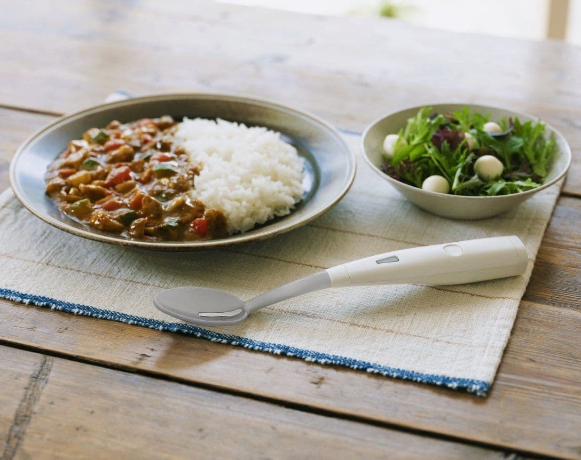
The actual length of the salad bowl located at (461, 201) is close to 13.1 cm.
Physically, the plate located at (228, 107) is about 23.7 cm in length.
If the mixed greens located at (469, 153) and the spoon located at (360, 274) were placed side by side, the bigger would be the spoon.
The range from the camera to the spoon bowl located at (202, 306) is 56.2 cm.
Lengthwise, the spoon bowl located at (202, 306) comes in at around 5.4 cm.
